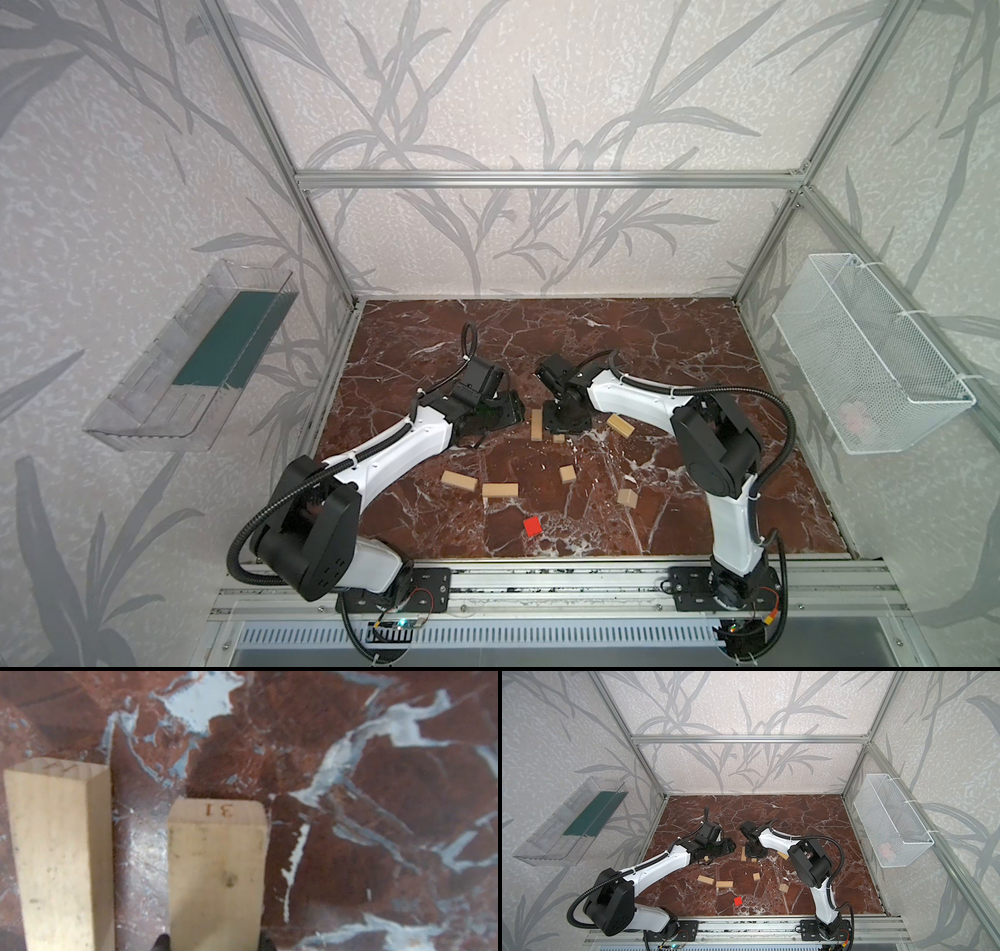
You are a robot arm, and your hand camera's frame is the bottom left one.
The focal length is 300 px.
1. Verify: TCP axis passes within 3.7 cm of the plain bar located at [62, 881]. Yes or no?
no
2. How far must I push the gripper forward so the fingertips line up with the plain bar located at [62, 881]?
0.5 cm
3. How far to the side of the end effector does the numbered bar located at [217, 872] lie?
right 0.3 cm
